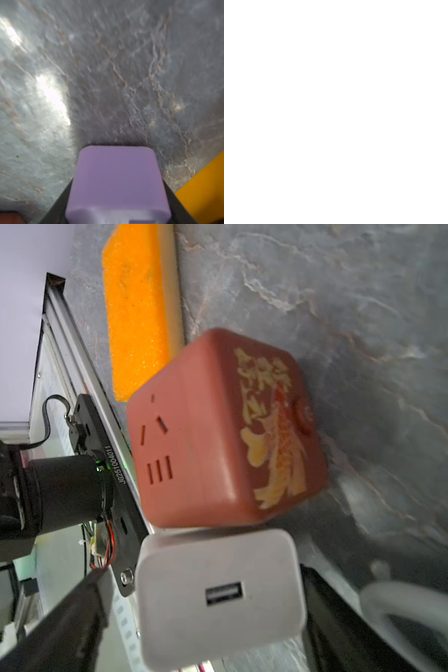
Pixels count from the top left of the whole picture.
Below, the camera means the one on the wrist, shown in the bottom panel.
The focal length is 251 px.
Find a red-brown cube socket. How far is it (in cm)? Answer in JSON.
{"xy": [219, 433], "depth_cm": 7.0}
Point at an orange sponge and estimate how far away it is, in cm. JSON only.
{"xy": [139, 309], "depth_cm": 16.1}
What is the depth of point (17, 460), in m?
0.191
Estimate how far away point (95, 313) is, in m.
0.256
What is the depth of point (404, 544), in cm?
8.4
